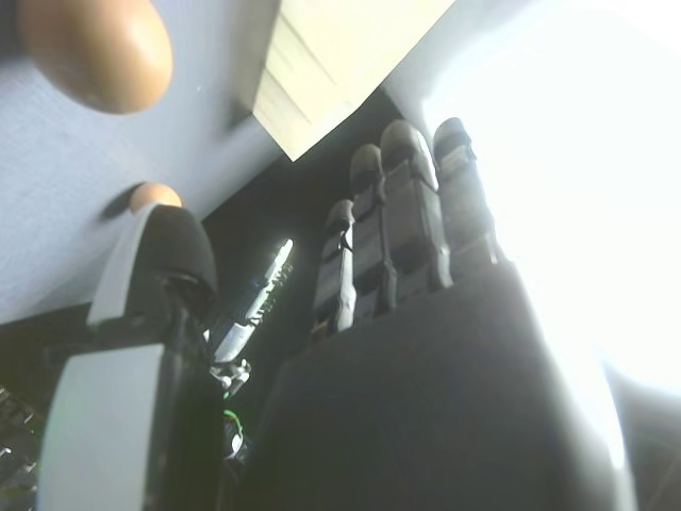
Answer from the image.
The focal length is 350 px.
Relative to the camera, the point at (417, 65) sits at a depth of 56 centimeters.
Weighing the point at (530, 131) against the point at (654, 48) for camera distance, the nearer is the point at (654, 48).
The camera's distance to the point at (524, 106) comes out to 50 centimeters.
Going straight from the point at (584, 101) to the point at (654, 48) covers 9 centimeters.
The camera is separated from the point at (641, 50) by 39 centimeters.
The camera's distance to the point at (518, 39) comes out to 45 centimeters.
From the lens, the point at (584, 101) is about 45 centimeters away.
